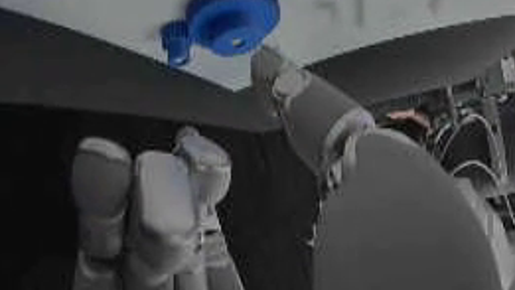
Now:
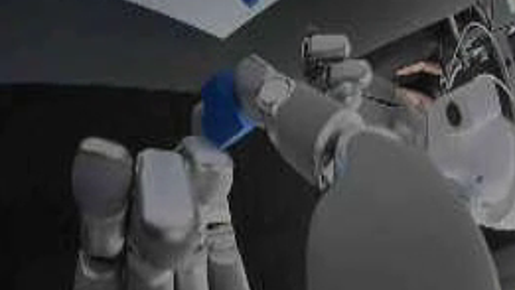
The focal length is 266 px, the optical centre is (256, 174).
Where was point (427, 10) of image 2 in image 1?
[427, 83]
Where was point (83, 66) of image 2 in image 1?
[91, 98]
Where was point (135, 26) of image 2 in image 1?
[151, 75]
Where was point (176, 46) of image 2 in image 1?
[187, 92]
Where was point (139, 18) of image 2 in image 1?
[156, 70]
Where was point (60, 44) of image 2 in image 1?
[71, 80]
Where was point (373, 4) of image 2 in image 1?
[380, 77]
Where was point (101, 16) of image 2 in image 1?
[119, 65]
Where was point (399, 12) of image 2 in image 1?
[402, 84]
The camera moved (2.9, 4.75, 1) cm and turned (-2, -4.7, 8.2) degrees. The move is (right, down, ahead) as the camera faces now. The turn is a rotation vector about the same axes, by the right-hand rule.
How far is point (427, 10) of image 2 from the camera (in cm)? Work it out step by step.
In image 1: (427, 83)
Lens distortion: too large to triangulate
Depth by eye ≈ 46.6 cm
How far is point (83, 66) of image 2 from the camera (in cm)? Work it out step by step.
In image 1: (91, 98)
Lens distortion: too large to triangulate
Depth by eye ≈ 25.2 cm
